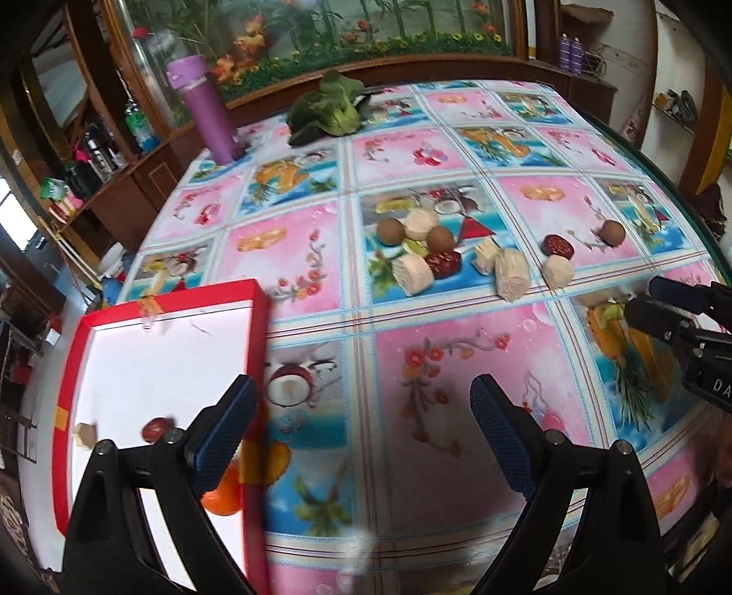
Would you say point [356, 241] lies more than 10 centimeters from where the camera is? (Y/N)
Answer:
Y.
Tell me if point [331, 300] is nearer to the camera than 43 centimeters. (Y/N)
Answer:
Y.
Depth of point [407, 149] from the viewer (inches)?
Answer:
About 12.1 inches.
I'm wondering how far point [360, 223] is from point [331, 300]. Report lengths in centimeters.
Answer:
About 8.2 centimeters.
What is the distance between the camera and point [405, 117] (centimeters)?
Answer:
About 37.3 centimeters.
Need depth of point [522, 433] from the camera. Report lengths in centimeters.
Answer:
About 6.8 centimeters.
